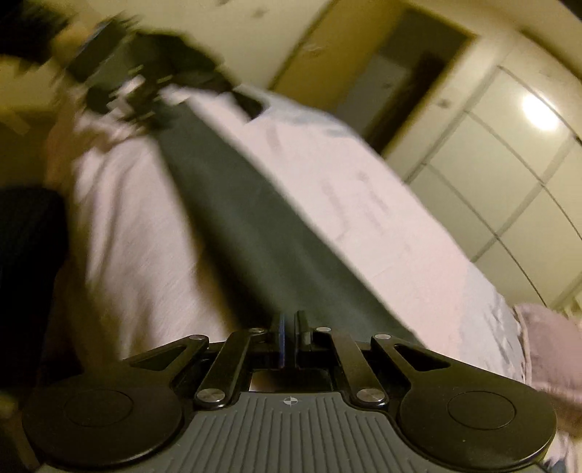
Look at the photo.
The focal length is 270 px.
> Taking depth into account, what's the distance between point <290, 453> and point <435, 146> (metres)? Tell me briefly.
About 2.14 m, straight-line.
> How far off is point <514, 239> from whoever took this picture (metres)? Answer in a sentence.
It's about 1.49 m away.
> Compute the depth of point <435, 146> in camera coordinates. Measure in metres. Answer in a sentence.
The depth is 1.70 m.
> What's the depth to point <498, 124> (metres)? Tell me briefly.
Somewhere near 1.39 m.
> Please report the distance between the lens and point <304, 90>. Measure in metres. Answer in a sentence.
It's about 1.99 m away.
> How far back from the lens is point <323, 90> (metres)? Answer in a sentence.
It's 2.10 m away.
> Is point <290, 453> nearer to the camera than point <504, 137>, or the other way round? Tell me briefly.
Looks like point <290, 453>.
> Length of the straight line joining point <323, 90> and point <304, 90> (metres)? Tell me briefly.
Approximately 0.22 m.
